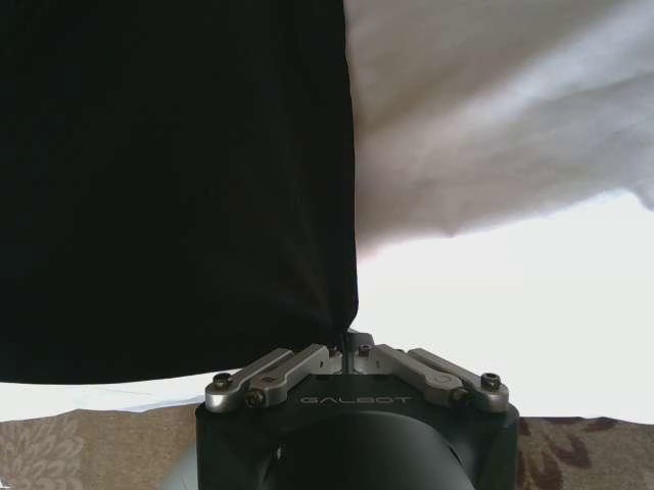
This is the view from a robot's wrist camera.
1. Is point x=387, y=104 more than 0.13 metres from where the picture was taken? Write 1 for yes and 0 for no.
1
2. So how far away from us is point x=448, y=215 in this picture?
Approximately 0.215 metres.
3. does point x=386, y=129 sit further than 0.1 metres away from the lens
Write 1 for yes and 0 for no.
1
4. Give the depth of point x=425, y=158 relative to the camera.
Approximately 0.215 metres.
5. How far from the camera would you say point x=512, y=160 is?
Approximately 0.198 metres.
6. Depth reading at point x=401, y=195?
Approximately 0.224 metres.
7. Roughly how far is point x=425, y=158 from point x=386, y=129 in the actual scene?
Approximately 0.027 metres.
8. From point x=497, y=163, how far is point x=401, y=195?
Approximately 0.051 metres.
